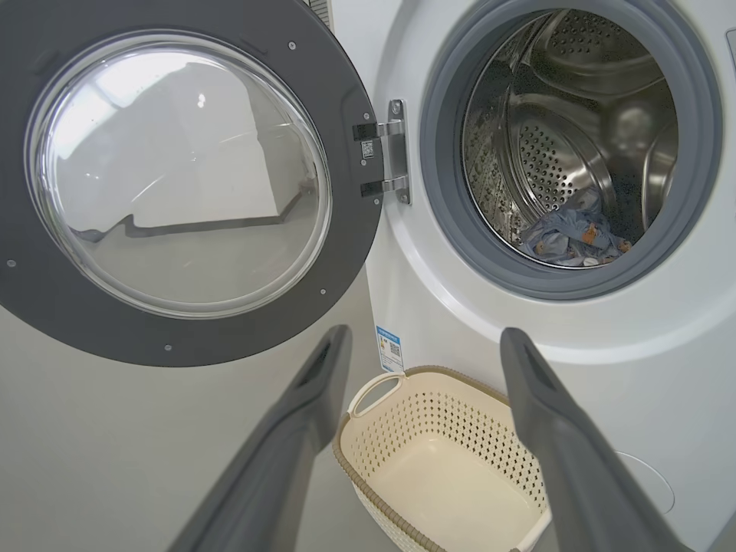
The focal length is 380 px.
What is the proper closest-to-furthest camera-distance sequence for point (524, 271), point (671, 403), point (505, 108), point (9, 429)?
point (671, 403), point (524, 271), point (505, 108), point (9, 429)

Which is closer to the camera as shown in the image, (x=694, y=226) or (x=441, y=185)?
(x=694, y=226)

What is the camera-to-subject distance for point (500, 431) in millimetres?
504

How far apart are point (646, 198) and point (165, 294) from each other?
0.686m

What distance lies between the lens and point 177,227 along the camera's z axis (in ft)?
1.210

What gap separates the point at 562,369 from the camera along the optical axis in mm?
423

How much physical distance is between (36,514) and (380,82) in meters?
0.786

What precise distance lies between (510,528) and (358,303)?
0.644m

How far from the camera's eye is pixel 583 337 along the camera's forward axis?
0.405 meters

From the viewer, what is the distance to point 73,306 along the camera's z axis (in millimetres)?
404

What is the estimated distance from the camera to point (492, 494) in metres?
0.516

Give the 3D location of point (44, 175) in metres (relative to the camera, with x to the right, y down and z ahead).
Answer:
(-0.268, -0.084, 0.336)

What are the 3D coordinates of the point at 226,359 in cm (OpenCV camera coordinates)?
(-17.6, 10.5, 49.9)

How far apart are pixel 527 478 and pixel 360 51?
0.602m

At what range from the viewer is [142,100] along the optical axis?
34.3cm

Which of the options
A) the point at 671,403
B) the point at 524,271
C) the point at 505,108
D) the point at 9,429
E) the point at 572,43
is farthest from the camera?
the point at 9,429

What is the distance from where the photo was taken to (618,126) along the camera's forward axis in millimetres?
577

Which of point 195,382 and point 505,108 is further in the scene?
point 195,382

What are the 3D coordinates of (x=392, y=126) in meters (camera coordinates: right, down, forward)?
(0.032, -0.190, 0.477)

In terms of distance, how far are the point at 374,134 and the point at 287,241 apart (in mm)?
180

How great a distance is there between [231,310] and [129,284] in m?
0.089

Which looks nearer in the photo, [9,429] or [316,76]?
[316,76]

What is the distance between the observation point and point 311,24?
1.285ft
